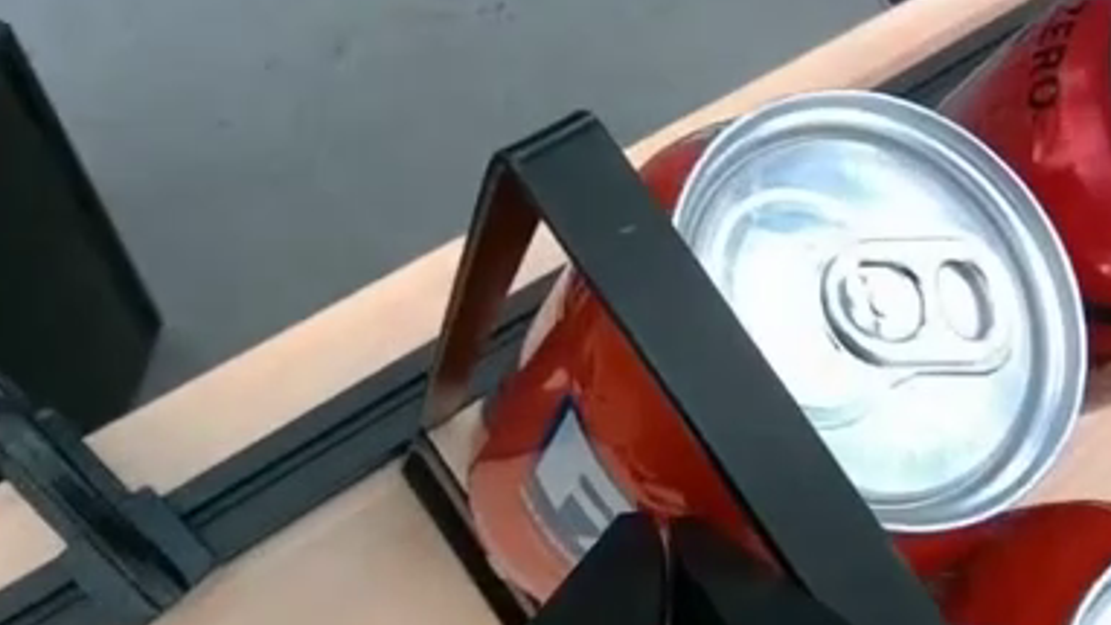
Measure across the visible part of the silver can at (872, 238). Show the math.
Actual size ≈ 5.4 cm
Edge pixels: (778, 102), (1038, 477)
Size in pixels = √((1038 − 778)² + (477 − 102)²) = 456 px
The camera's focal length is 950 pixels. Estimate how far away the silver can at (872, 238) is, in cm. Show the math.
Depth = focal length × actual size / size in pixels = 950 × 5.4 / 456 = 11.2 cm
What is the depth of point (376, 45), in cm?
116.7
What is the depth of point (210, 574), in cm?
23.4
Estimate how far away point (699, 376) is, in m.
0.10
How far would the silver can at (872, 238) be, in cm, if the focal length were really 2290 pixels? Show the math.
Depth = focal length × actual size / size in pixels = 2290 × 5.4 / 456 = 27.1 cm
